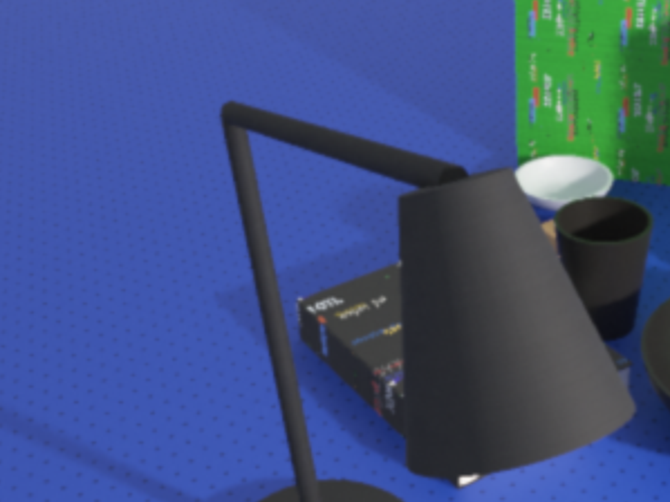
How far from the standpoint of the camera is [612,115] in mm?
1081

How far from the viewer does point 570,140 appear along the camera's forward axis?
111.1 centimetres

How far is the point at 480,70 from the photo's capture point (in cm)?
134.7

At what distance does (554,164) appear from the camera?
43.71 inches

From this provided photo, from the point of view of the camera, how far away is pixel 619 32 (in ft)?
3.42

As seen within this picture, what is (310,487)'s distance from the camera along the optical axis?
0.72m

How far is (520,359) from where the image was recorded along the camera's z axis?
0.40 meters

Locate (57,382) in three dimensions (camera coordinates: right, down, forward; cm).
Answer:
(-19.0, 9.0, 92.1)

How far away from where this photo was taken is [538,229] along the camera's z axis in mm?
423

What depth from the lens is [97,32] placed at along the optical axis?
1.53 m
